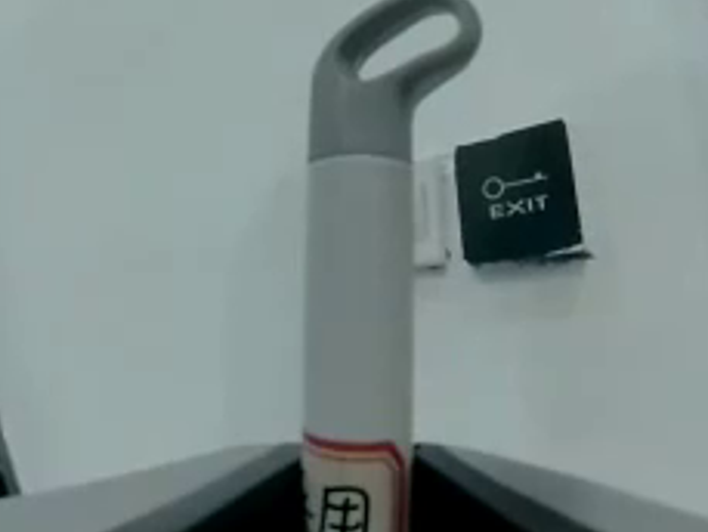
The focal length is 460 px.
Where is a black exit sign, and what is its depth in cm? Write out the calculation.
Location: (514, 190)
Endpoints: (505, 134), (524, 259)
Size in pixels = sqrt((524 - 505)^2 + (259 - 134)^2) = 126 px
Actual size: about 8.6 cm
Depth = focal length * actual size / size in pixels = 460 * 8.6 / 126 = 31.4 cm
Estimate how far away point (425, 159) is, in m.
0.352
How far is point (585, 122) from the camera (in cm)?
28.6
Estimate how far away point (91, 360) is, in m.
0.691
